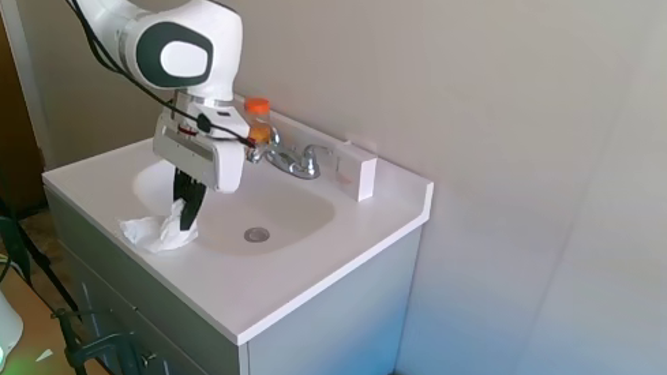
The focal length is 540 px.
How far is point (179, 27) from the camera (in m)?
0.696
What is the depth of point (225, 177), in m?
0.783
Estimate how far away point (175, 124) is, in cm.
84.8
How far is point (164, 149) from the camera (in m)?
0.877
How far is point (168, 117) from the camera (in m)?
0.860
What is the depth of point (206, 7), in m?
0.736
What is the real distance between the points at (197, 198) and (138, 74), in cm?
21.5
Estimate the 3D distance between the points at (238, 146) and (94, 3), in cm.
26.7
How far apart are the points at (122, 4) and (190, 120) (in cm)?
18.0
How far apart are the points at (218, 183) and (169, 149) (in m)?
0.141
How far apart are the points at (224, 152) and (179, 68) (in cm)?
12.7
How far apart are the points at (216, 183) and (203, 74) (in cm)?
15.3
